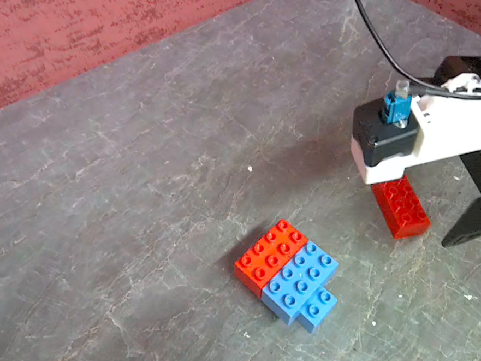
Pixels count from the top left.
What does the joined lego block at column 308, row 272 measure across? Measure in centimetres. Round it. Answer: The breadth of the joined lego block at column 308, row 272 is about 3 cm.
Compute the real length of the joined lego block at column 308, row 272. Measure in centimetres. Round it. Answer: Measured along its longest side, the joined lego block at column 308, row 272 is about 7 cm.
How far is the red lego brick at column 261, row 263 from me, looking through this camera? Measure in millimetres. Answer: Looking through the camera, the red lego brick at column 261, row 263 is about 315 mm away.
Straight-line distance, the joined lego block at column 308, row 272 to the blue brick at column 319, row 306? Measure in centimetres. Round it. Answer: In the real scene, the joined lego block at column 308, row 272 and the blue brick at column 319, row 306 are separated by 3 cm, point to point.
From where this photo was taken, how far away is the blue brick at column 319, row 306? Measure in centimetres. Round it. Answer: The camera is separated from the blue brick at column 319, row 306 by 31 cm.
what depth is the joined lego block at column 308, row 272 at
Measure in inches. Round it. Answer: Along the camera's viewing axis, the joined lego block at column 308, row 272 is 12 in out.
